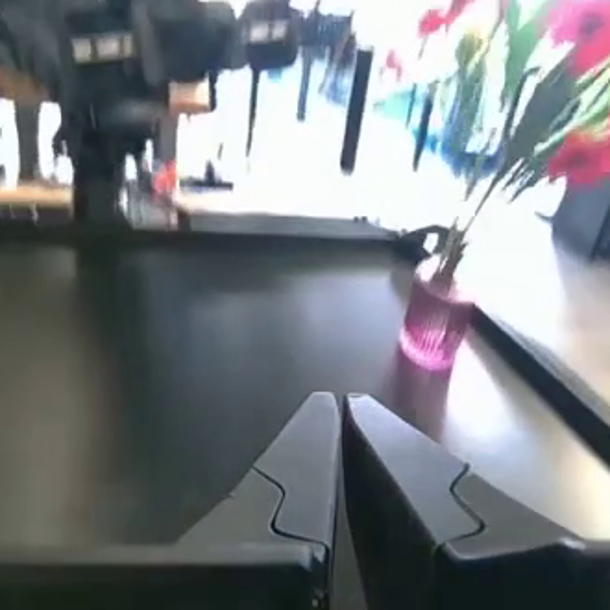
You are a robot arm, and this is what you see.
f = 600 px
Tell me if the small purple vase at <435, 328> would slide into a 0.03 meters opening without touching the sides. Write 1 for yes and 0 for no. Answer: 0
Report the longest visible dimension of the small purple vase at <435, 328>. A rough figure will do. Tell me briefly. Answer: The real-world length of the small purple vase at <435, 328> comes to approximately 0.08 meters.
